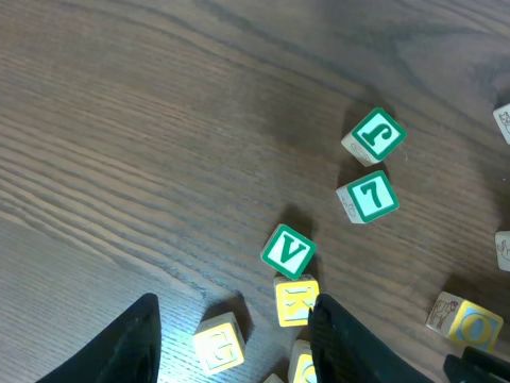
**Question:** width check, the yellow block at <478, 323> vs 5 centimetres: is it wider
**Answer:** Nope

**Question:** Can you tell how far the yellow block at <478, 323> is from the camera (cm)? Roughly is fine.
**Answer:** ~24 centimetres

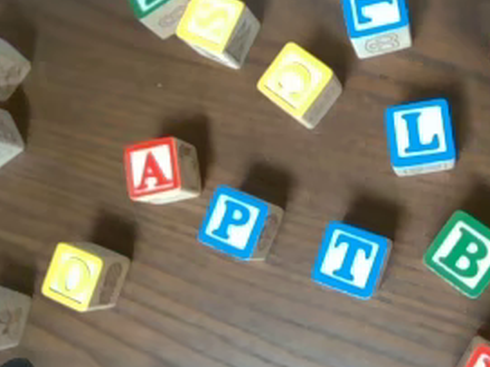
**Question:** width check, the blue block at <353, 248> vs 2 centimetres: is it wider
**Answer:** Yep

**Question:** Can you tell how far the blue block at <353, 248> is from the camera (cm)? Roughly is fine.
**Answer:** ~28 centimetres

